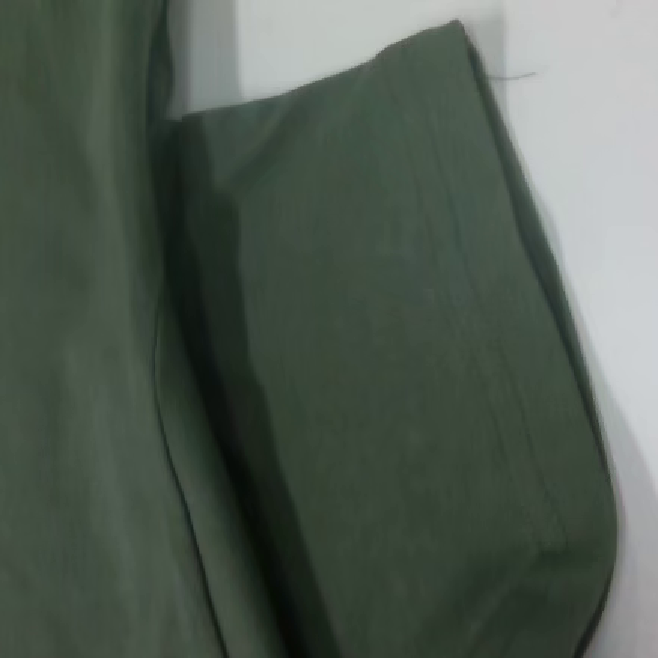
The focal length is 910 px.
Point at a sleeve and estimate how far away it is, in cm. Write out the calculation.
Pixel: (396, 378)
Opposite edges: (235, 466), (577, 344)
Apparent size = √((577 − 235)² + (466 − 344)²) = 363 px
True size ≈ 8.7 cm
Distance = focal length × true size / apparent size = 910 × 8.7 / 363 = 21.8 cm
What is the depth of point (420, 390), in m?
0.212
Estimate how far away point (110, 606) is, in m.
0.250
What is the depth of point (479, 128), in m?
0.208
